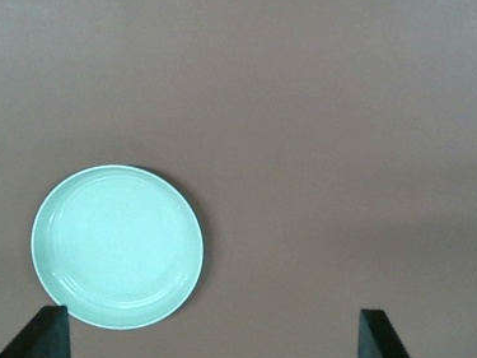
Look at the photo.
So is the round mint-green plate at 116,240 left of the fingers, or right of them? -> left
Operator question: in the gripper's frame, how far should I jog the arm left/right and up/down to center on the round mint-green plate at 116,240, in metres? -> left: 0.145 m, then down: 0.106 m
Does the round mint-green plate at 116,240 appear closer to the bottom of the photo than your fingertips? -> no
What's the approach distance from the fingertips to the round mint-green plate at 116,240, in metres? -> 0.412 m
